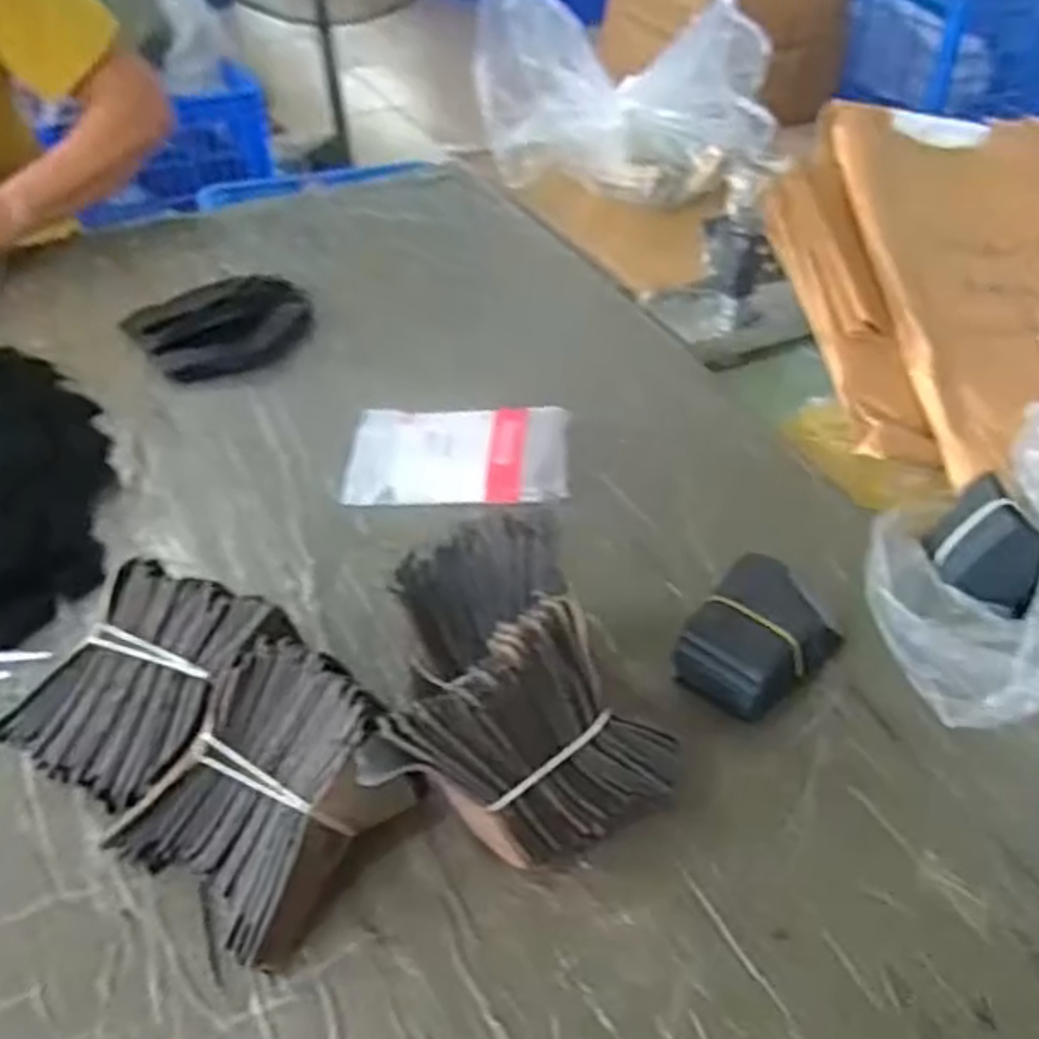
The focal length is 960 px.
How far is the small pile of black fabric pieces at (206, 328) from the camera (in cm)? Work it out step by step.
Endpoints: (133, 341), (309, 298)
Actual size ≈ 17.7 cm
Apparent size = √((309 - 133)² + (341 - 298)²) = 181 px
Distance from the camera = focal length × actual size / apparent size = 960 × 17.7 / 181 = 93.9 cm
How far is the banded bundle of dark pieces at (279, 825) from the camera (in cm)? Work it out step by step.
Endpoints: (332, 659), (155, 873)
Actual size ≈ 15.5 cm
Apparent size = √((332 - 155)² + (873 - 659)²) = 278 px
Distance from the camera = focal length × actual size / apparent size = 960 × 15.5 / 278 = 53.5 cm
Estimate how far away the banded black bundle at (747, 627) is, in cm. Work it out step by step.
Endpoints: (679, 685), (791, 573)
Actual size ≈ 10.6 cm
Apparent size = √((791 - 679)² + (685 - 573)²) = 158 px
Distance from the camera = focal length × actual size / apparent size = 960 × 10.6 / 158 = 64.4 cm
